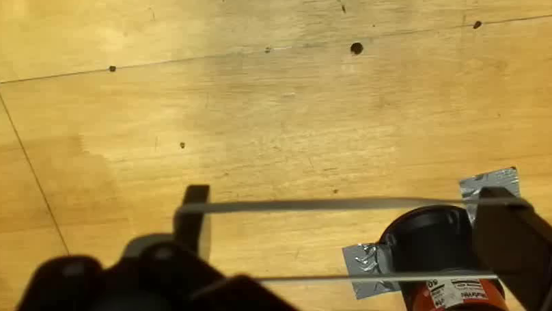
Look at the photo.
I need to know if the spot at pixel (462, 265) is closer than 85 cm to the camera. Yep.
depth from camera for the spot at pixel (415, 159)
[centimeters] 44.1 cm.
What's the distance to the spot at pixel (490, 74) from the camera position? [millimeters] 399 mm.
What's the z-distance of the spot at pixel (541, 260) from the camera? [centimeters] 13.1 cm.
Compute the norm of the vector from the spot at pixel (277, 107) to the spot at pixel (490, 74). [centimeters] 16.9 cm.
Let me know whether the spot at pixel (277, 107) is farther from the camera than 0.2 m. Yep.
